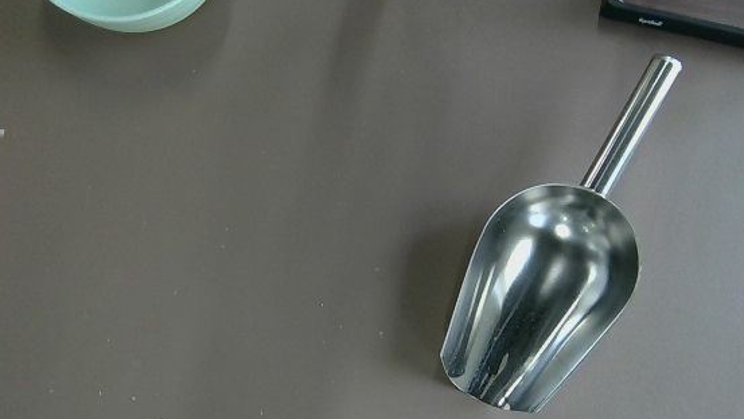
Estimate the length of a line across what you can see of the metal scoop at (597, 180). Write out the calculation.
Physical span ≈ 23.5 cm
Endpoints: (487, 401), (659, 57)
Span in the image = √((659 - 487)² + (401 - 57)²) = 385 px
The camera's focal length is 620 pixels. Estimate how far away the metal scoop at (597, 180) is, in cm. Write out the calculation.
Distance = focal length · physical span / span in the image = 620 · 23.5 / 385 = 37.8 cm
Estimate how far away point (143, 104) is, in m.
0.434
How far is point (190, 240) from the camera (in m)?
0.421
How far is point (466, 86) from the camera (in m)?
0.433
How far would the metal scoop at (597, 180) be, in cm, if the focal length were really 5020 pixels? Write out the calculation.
Distance = focal length · physical span / span in the image = 5020 · 23.5 / 385 = 306.4 cm
